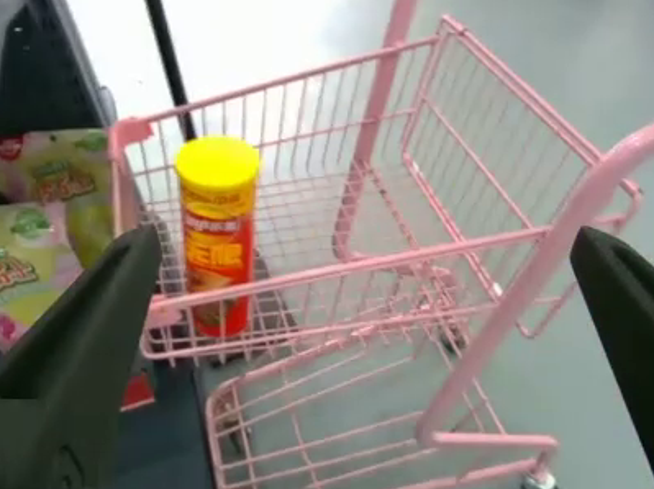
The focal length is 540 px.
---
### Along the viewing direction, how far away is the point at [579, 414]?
1.2 m.

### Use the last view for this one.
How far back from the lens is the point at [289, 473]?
1.1 m.

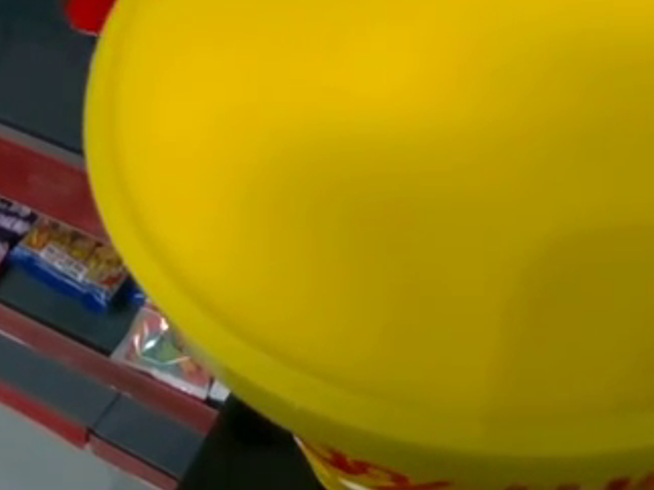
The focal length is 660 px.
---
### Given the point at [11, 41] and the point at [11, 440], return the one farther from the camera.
The point at [11, 440].

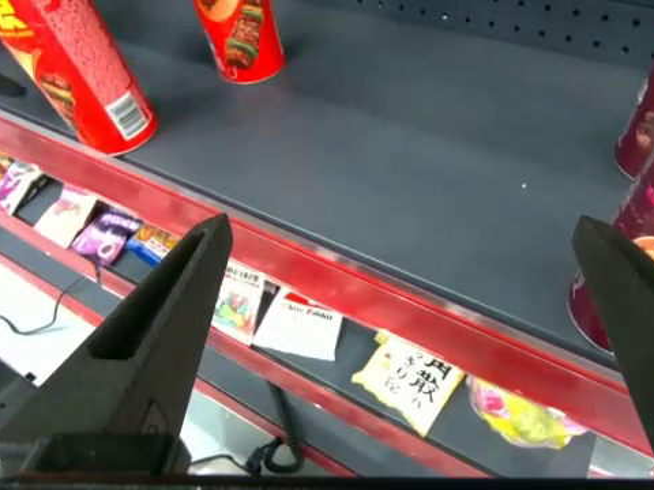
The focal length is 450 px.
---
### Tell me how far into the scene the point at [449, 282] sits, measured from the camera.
0.3 m.

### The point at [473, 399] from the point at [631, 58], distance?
0.4 m.

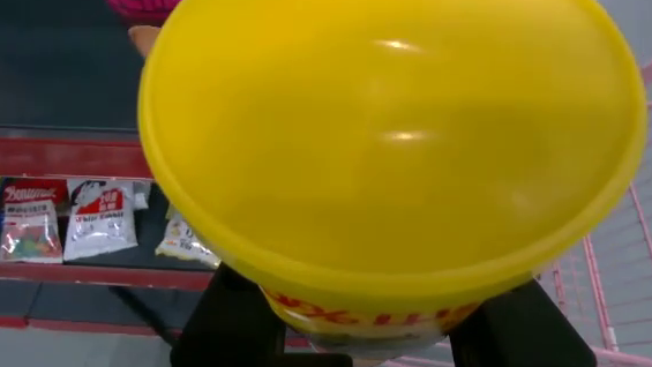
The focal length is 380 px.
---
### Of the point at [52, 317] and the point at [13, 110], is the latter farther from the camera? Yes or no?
No.

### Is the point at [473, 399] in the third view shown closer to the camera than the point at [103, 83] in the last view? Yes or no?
No.

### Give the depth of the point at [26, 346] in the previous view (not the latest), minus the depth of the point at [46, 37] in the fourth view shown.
1.0 m.

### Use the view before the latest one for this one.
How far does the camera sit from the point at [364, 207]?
0.3 m.

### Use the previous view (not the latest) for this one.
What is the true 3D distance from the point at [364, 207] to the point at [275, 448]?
0.9 m.

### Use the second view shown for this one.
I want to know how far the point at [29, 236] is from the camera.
0.9 m.

